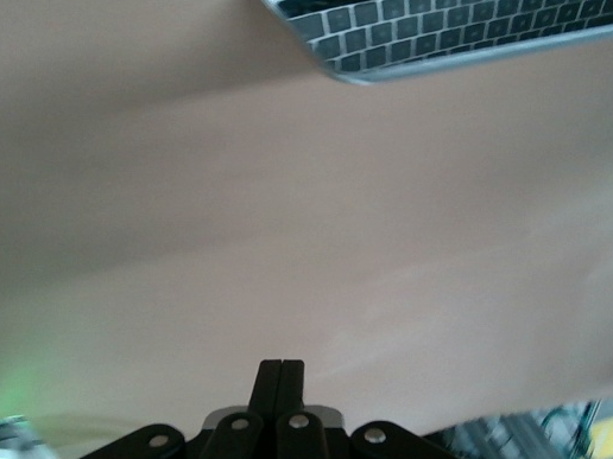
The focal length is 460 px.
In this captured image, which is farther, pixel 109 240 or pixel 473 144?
pixel 473 144

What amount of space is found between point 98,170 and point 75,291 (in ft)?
0.366

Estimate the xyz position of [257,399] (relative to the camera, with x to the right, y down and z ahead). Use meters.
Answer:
(-0.014, 0.049, 0.135)

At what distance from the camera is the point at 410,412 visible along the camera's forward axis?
0.599 metres

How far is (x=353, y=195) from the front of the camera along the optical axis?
1.218 feet

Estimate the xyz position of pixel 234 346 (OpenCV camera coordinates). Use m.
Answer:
(-0.069, 0.112, 0.444)

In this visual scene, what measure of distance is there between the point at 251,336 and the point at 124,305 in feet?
0.395

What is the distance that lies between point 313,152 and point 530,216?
0.242 metres

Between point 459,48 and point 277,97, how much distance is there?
0.448 ft

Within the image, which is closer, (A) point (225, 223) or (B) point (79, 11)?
(B) point (79, 11)

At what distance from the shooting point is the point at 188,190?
333 millimetres

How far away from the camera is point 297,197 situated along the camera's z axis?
0.360 m

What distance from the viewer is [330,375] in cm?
51.0

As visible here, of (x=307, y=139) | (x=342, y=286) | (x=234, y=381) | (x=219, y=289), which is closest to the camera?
(x=307, y=139)

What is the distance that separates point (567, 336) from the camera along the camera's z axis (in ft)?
1.954

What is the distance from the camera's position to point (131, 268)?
0.363 m

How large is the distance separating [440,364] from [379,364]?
8.4 centimetres

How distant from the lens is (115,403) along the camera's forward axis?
450 millimetres

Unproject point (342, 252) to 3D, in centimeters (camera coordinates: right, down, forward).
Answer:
(3.2, 2.0, 40.6)

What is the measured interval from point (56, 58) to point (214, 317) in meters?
0.242

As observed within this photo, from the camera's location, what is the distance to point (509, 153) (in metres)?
0.391

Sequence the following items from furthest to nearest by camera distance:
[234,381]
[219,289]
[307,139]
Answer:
[234,381], [219,289], [307,139]

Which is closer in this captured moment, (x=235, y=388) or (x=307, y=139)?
(x=307, y=139)
